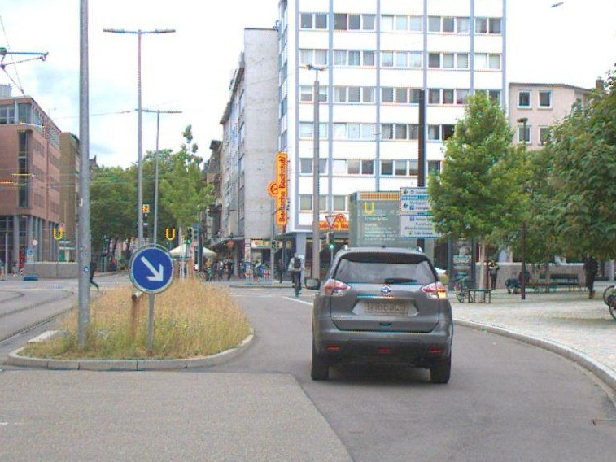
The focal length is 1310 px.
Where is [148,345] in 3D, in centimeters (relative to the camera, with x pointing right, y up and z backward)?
(-233, -160, -1926)

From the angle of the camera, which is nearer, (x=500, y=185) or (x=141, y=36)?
(x=141, y=36)

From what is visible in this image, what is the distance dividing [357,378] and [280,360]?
3233 millimetres

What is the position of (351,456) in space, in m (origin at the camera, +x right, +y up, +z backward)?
(0.33, -1.67, -10.14)

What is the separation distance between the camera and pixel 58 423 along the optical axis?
12075 millimetres

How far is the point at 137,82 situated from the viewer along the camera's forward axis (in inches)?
1708

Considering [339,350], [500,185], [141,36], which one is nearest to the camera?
[339,350]

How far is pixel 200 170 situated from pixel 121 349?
1190 inches

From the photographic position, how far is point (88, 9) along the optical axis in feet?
63.5

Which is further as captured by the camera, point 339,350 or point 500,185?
point 500,185

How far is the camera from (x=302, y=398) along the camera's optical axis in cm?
1471

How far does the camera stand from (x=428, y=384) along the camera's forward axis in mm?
16738

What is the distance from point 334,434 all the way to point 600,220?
70.1ft

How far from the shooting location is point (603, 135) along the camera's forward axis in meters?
32.8

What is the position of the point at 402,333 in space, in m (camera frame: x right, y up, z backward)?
(1.14, -1.18, -15.88)

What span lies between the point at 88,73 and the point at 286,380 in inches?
214

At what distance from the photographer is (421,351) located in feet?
52.4

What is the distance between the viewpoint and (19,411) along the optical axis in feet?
42.0

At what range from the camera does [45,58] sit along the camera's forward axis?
28808 mm

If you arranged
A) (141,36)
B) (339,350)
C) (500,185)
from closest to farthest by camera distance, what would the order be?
(339,350), (141,36), (500,185)

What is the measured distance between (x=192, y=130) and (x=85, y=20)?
2916cm

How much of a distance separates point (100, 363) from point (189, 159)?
3057 cm
